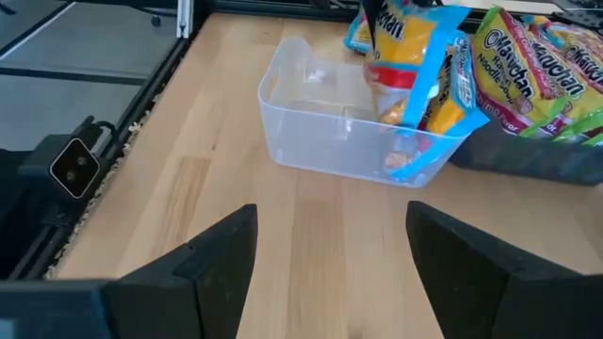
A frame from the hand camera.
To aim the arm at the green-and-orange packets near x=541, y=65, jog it 234 mm right and 46 mm up.
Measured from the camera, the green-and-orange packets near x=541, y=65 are 308 mm away.
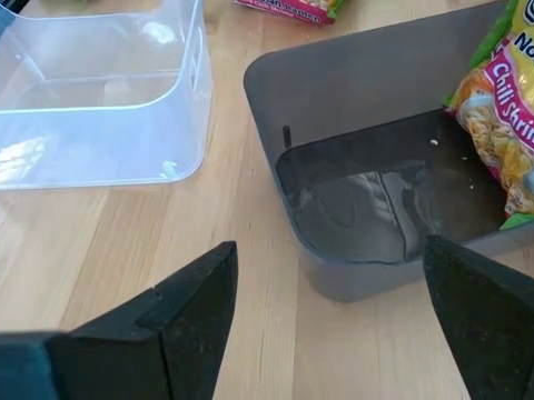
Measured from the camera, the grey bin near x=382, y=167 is 264 mm away.
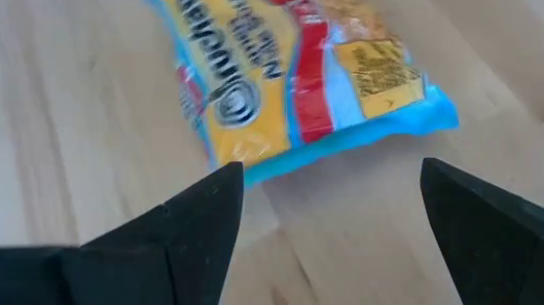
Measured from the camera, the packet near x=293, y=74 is 152 mm away.
